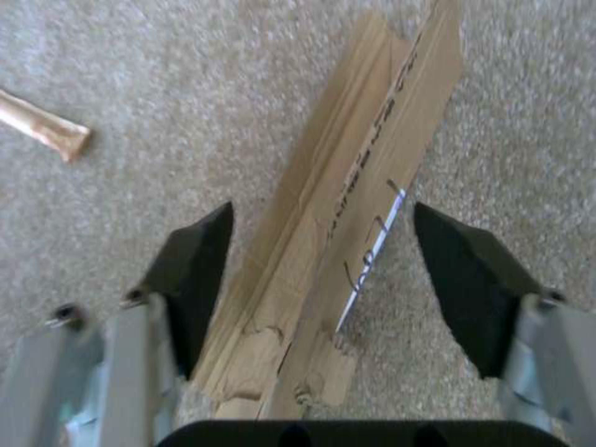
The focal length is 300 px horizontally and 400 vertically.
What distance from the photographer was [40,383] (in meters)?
0.061

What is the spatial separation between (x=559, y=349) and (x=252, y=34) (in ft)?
0.628

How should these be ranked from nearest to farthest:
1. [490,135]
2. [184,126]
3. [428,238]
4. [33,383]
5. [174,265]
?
[33,383] → [174,265] → [428,238] → [490,135] → [184,126]

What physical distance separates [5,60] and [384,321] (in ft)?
1.073

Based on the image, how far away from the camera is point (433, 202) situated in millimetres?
158

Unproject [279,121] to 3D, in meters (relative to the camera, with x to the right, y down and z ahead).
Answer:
(-0.012, -0.046, 0.183)

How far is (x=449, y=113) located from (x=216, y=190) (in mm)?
138

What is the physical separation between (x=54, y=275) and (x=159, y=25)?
0.500 feet

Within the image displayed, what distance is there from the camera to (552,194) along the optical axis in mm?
147

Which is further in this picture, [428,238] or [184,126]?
[184,126]

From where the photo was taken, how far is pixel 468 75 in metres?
0.161

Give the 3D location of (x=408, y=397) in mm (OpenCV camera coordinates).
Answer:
(56, 67, 153)

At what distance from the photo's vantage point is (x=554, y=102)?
0.496 feet

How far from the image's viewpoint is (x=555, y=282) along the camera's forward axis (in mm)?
143

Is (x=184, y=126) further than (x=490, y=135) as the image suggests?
Yes

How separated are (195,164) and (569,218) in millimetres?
206

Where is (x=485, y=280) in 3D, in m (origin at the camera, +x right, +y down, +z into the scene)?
(0.053, 0.012, 0.084)

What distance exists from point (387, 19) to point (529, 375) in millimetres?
154

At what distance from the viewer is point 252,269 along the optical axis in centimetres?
16.6

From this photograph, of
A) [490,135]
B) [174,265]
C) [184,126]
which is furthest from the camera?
[184,126]

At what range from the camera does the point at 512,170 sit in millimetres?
152

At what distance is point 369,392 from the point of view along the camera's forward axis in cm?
15.7
